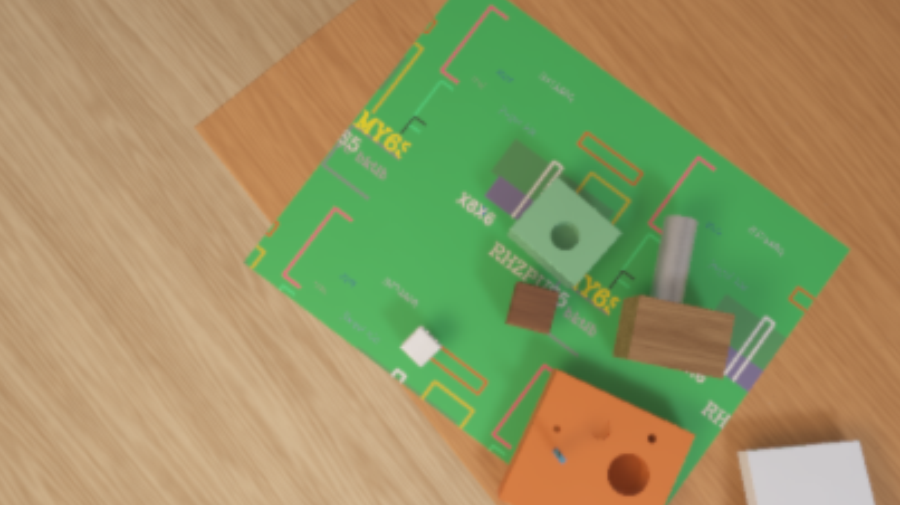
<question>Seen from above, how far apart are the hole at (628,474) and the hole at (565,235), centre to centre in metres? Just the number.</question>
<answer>0.192</answer>
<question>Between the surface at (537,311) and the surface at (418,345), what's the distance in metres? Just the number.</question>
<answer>0.097</answer>
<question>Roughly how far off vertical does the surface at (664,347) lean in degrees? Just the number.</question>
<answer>90</answer>
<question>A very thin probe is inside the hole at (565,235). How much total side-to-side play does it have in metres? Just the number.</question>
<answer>0.023</answer>
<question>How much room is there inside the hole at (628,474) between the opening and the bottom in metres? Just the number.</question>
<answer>0.023</answer>
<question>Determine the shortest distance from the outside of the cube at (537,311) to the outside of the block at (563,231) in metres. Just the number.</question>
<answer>0.011</answer>
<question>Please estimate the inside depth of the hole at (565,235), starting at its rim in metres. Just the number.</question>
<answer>0.014</answer>
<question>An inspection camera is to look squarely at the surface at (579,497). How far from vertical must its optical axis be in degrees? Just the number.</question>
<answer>0</answer>
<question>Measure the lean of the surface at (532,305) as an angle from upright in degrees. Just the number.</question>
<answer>90</answer>
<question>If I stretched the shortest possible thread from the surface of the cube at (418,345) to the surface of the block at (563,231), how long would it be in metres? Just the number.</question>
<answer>0.104</answer>
